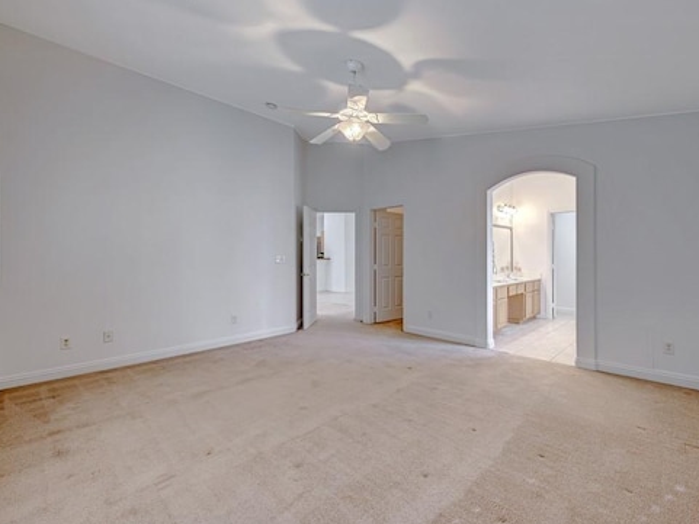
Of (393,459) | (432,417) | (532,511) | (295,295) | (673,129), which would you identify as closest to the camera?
(532,511)

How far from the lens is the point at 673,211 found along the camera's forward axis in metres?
3.63

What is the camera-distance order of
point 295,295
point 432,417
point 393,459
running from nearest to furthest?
point 393,459, point 432,417, point 295,295

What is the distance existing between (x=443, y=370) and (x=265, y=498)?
96.3 inches

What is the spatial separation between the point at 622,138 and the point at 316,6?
11.0ft

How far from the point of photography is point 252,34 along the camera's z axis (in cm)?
302

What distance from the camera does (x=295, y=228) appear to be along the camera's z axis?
5.97 m

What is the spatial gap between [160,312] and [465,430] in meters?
3.41

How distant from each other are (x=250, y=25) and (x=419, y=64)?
1.32 m

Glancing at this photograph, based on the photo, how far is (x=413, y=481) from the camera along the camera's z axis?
2.23 metres

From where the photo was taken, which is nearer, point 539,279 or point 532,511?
point 532,511

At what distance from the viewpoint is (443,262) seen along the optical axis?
17.9 ft

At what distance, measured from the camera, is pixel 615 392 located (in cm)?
348

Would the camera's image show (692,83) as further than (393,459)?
Yes

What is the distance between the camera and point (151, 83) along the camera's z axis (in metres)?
4.36

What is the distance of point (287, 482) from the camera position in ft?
7.42

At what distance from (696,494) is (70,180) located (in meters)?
5.17

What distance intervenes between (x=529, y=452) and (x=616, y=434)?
2.44 ft

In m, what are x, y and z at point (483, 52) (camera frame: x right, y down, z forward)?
(1.02, -1.59, 2.95)

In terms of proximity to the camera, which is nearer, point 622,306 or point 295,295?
point 622,306

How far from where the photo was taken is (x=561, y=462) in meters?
2.36

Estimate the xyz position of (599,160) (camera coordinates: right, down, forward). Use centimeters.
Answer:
(268, -109, 408)

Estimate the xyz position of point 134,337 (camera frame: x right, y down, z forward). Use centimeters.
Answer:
(-219, 77, 442)
